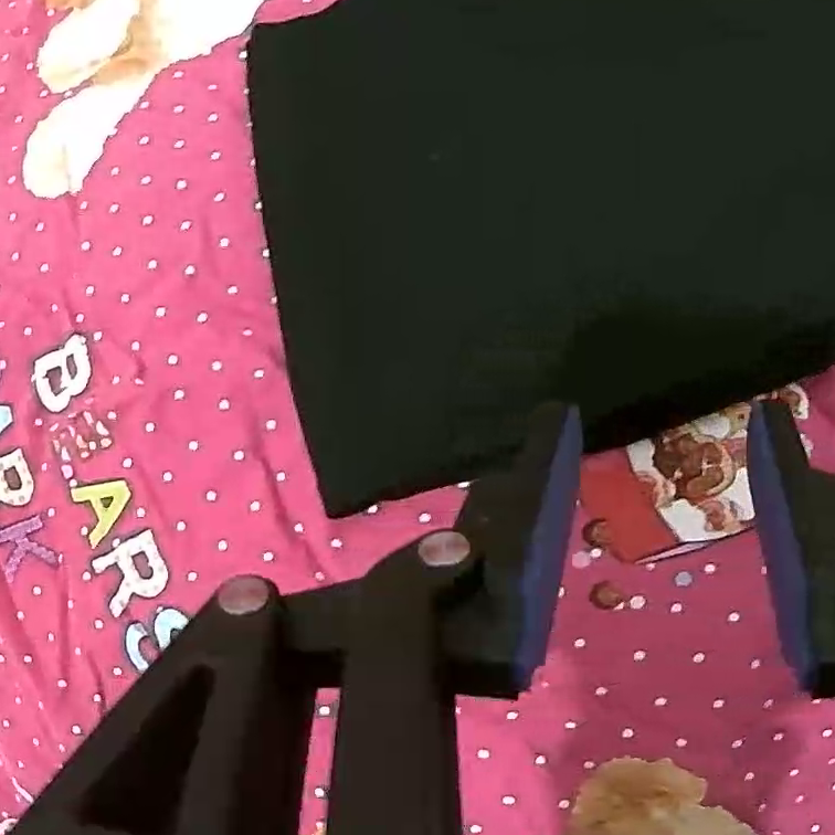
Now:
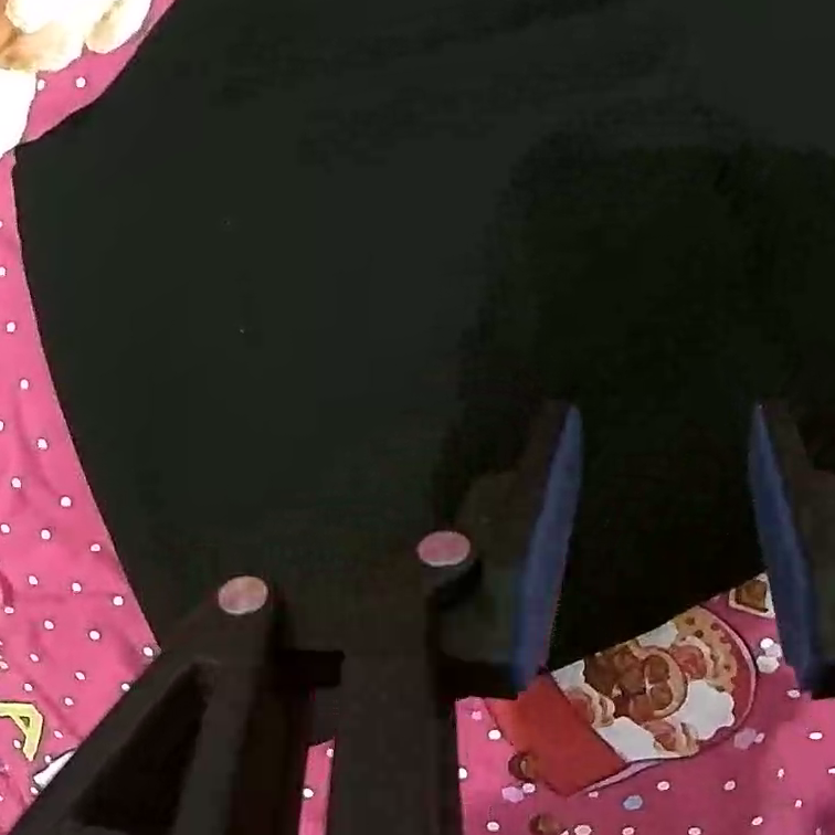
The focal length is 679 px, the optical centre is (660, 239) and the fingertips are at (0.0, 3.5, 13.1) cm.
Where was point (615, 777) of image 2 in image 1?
[671, 551]
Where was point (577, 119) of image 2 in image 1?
[688, 71]
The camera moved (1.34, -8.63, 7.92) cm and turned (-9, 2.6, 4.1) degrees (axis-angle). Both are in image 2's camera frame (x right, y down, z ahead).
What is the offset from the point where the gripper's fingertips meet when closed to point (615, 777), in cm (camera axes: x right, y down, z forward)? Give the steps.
In image 1: (671, 551)
Lens distortion: too large to triangulate
Depth by eye ≈ 15.6 cm
Right of the camera ≈ -1.3 cm
Down from the camera ≈ 16.1 cm
From the fingertips = (right, down, depth) - fingertips = (-1.3, 16.1, 15.6) - (0.0, 3.5, 13.1) = (-1.3, 12.6, 2.5) cm
Between the fingers? no
